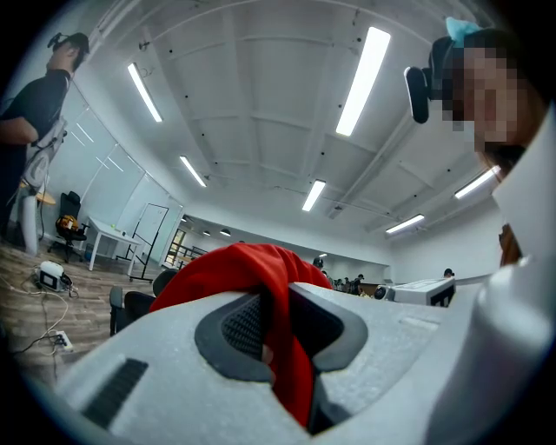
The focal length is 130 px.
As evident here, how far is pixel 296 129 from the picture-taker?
2375 millimetres

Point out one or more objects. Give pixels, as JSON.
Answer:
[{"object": "red garment", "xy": [278, 331]}]

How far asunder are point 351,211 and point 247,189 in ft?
12.51

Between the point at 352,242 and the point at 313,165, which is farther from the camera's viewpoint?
the point at 352,242

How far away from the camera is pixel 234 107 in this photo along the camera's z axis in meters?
2.12

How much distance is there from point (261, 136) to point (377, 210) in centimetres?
394.6

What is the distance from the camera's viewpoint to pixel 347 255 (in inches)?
166.42

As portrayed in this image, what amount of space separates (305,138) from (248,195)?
2.96m

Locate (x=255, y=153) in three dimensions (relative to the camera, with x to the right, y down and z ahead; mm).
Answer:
(-580, -1731, 3162)

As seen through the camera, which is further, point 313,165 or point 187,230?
point 187,230

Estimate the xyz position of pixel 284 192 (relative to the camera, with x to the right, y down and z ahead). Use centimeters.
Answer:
(21.3, -93.3, 437.4)

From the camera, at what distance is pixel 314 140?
2.35 meters

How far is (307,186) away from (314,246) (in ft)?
6.59

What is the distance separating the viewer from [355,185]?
2835 millimetres

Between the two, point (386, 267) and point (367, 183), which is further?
point (386, 267)

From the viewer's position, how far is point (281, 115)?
2.16m

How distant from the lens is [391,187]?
103.55 inches

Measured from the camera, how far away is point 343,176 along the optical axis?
303.0 centimetres
